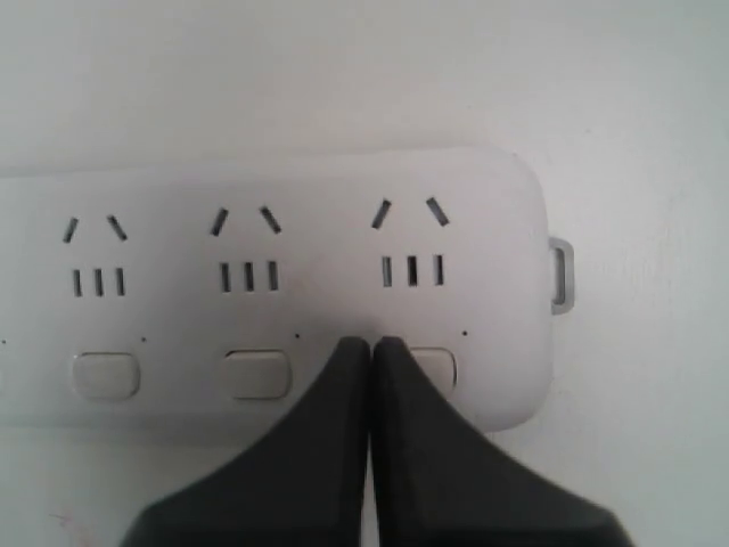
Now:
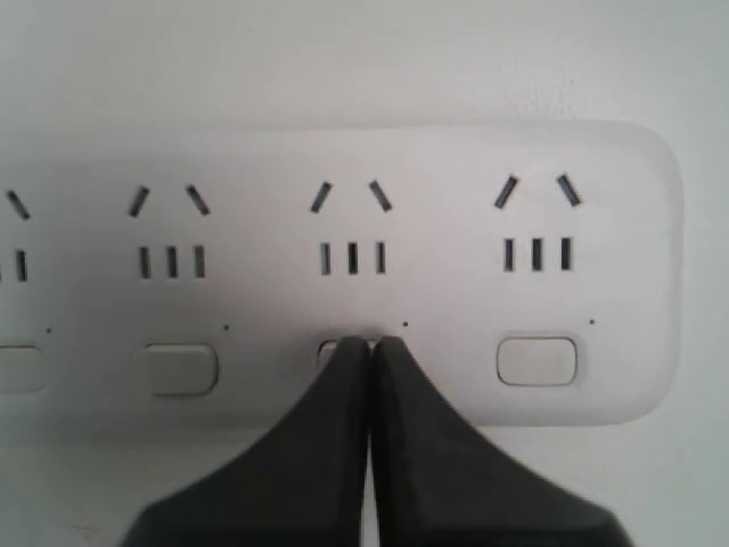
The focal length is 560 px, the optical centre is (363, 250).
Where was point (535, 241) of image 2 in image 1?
[410, 258]
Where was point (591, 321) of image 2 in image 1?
[464, 333]
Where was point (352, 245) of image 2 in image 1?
[250, 266]
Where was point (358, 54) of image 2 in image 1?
[248, 96]
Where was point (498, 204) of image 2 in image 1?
[375, 225]
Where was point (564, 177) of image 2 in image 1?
[432, 199]
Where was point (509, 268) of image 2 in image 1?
[389, 283]
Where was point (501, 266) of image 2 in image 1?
[381, 281]
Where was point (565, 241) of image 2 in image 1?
[438, 258]
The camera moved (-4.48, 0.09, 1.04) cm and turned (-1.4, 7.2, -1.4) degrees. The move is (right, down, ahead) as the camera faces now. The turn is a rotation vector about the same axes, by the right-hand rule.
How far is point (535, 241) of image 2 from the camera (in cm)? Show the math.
Match in image 1: (410, 258)
Lens distortion: small
Without the rotation = (410, 258) rotated by (1.4, -7.2, 1.4) degrees = (339, 245)
Shift in x = 339 - 535 = -196 px
Pixels from centre = 339 - 363 = -24 px
Depth = (focal length · move right - pixels from centre · move ahead) / shift = (560 · (-4.48) - (-24) · 1.04) / (-196) = (-2508.8 - (-24.96)) / (-196) = -2483.84 / (-196) = 12.7 cm
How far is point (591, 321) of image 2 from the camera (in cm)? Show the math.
Match in image 1: (464, 333)
Lens distortion: small
Without the rotation = (464, 333) rotated by (1.4, -7.2, 1.4) degrees = (391, 320)
Shift in x = 391 - 591 = -200 px
Pixels from centre = 391 - 363 = 28 px
Depth = (focal length · move right - pixels from centre · move ahead) / shift = (560 · (-4.48) - 28 · 1.04) / (-200) = (-2508.8 - 29.12) / (-200) = -2537.92 / (-200) = 12.7 cm
